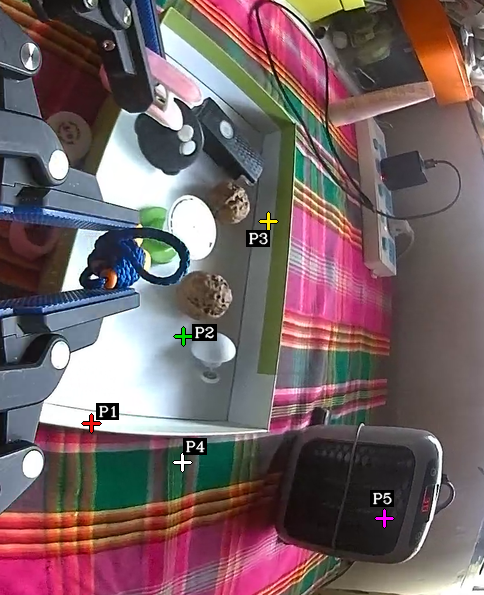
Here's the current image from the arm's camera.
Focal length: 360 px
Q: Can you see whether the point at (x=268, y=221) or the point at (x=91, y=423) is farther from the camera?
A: The point at (x=268, y=221)
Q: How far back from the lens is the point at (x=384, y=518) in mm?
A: 220 mm
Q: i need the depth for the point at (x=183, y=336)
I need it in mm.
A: 214 mm
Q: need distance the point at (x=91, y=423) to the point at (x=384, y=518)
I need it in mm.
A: 224 mm
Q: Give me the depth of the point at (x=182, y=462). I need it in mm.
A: 210 mm
